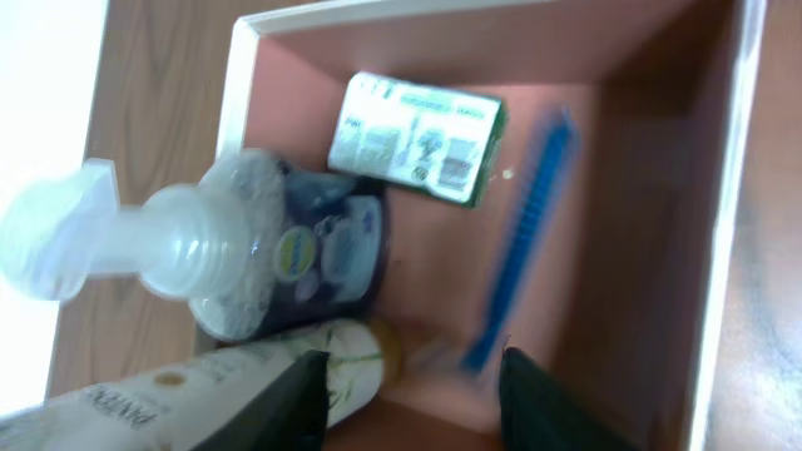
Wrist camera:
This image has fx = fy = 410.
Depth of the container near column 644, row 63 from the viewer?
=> roughly 167 millimeters
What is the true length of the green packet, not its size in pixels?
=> roughly 87 millimeters
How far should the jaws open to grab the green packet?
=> roughly 53 millimeters
